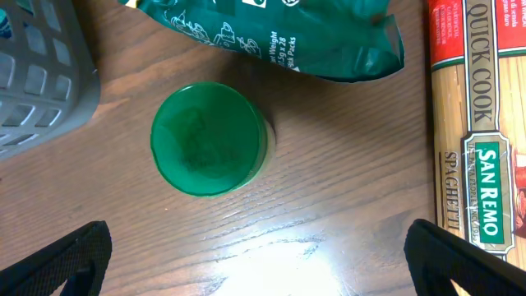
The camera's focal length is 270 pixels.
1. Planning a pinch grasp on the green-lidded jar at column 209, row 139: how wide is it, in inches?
2.6
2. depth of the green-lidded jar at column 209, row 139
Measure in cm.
14.9
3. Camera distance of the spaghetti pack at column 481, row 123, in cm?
17.5
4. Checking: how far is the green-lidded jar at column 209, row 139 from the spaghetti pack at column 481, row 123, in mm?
177
